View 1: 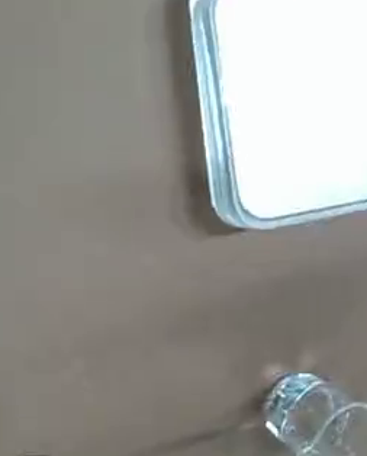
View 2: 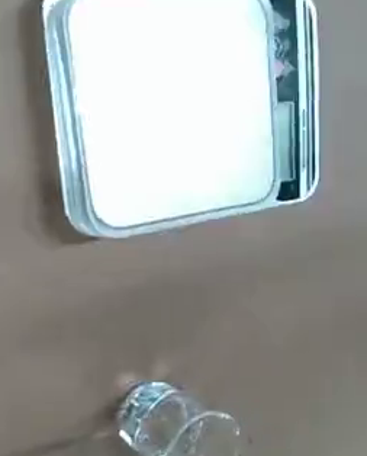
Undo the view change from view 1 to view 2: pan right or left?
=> Left
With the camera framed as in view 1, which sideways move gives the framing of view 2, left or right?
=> Right
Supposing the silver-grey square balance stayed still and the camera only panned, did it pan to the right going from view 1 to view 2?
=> Yes
